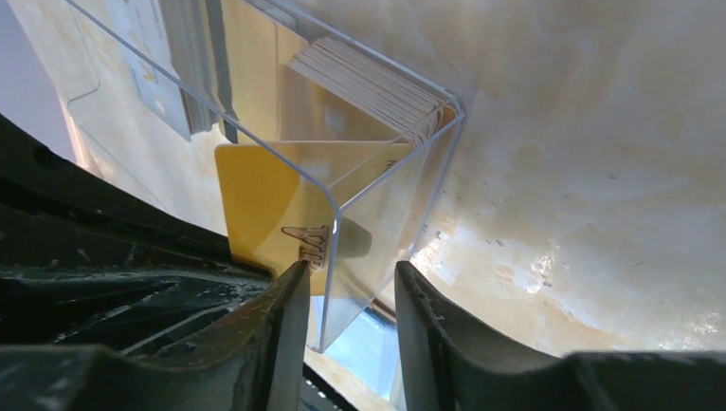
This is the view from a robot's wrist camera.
**What's the depth to the spot at 250,37? [mm] Answer in JSON.**
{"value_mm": 172}

**How far off is the spot at 668,79 from whoever took this picture? [mm] Answer in JSON.**
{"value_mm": 93}

**Compute the depth of the spot at 528,140 in camera coordinates. [mm] Answer in JSON.**
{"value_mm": 124}

**The spot at 139,41 is less than 90 millimeters from camera, true? Answer in JSON.**
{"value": false}

**how far is it the spot at 346,239 to the spot at 139,41
[mm] Answer in JSON.**
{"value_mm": 159}

**Which has the larger distance to the camera, the spot at 177,241 or the spot at 344,189? Answer in JSON.**
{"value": "spot at 177,241"}

**Tell me the distance from the camera to the spot at 346,239. [mm] Answer in JSON.**
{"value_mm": 118}

